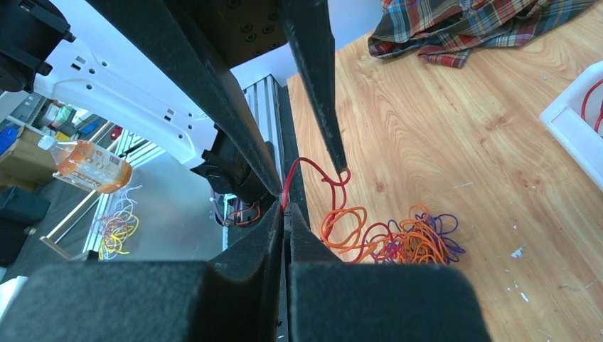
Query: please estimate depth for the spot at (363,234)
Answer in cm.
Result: 40.9 cm
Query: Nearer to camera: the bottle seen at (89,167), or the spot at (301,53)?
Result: the spot at (301,53)
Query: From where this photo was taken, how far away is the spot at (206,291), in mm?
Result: 34 mm
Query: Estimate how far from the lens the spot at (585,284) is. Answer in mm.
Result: 275 mm
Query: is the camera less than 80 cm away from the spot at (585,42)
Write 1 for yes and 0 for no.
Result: 1
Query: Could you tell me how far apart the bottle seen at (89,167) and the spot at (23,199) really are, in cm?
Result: 328.1 cm
